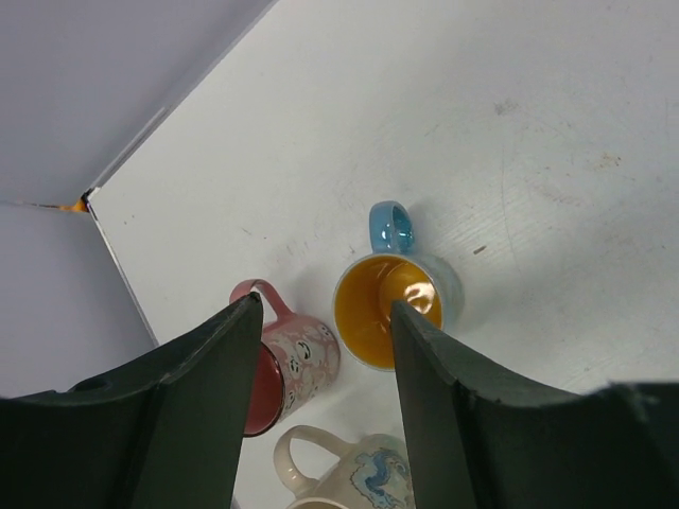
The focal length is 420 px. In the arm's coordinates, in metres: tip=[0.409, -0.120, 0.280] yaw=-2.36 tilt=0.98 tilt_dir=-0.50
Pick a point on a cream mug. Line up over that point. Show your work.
Cream mug: pixel (361, 467)
Going straight down, the gripper lands at: (446, 286)
Offset right in the image ≈ -0.057 m
Offset up in the image ≈ -0.148 m
Image right, in the arm's axes = (cos(yaw), sin(yaw)) = (cos(-2.36), sin(-2.36)) = (-0.710, -0.704)
Image up, in the arm's axes = (-sin(yaw), cos(yaw)) = (0.704, -0.710)
Move = offset right × image right + offset up × image up = -0.057 × (-0.710, -0.704) + (-0.148) × (0.704, -0.710) = (-0.064, 0.145) m
Goal = tip + move = (0.409, -0.120) + (-0.064, 0.145) = (0.345, 0.025) m
Length of the move = √((-0.064)² + 0.145²) = 0.158 m
Already lined up (within 0.02 m)? 0.158 ≥ 0.02, so no
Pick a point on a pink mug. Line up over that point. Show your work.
Pink mug: pixel (291, 361)
Going straight down, the gripper lands at: (446, 286)
Offset right in the image ≈ -0.110 m
Offset up in the image ≈ -0.061 m
Image right, in the arm's axes = (cos(yaw), sin(yaw)) = (cos(-2.36), sin(-2.36)) = (-0.710, -0.704)
Image up, in the arm's axes = (-sin(yaw), cos(yaw)) = (0.704, -0.710)
Move = offset right × image right + offset up × image up = -0.110 × (-0.710, -0.704) + (-0.061) × (0.704, -0.710) = (0.035, 0.121) m
Goal = tip + move = (0.409, -0.120) + (0.035, 0.121) = (0.444, 0.001) m
Length of the move = √(0.035² + 0.121²) = 0.126 m
Already lined up (within 0.02 m)? 0.126 ≥ 0.02, so no
